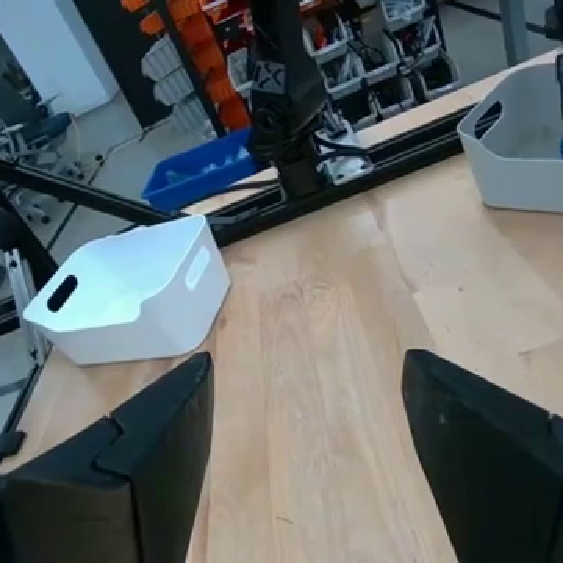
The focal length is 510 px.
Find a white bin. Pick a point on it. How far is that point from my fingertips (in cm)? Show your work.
Where the fingertips would meet: pixel (307, 371), depth: about 10.9 cm
White bin: pixel (129, 282), depth: about 61.0 cm
Forward = object depth - fingertip depth = 61.0 - 10.9 = 50.1 cm
Right of the fingertips: about -16.6 cm
Down from the fingertips: about -2.2 cm
Straight-line distance = sqrt(forward^2 + right^2 + down^2) = sqrt(50.1^2 + (-16.6)^2 + (-2.2)^2) = 52.8 cm
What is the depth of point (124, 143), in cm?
475.3
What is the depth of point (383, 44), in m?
2.064
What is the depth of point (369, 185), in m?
0.606
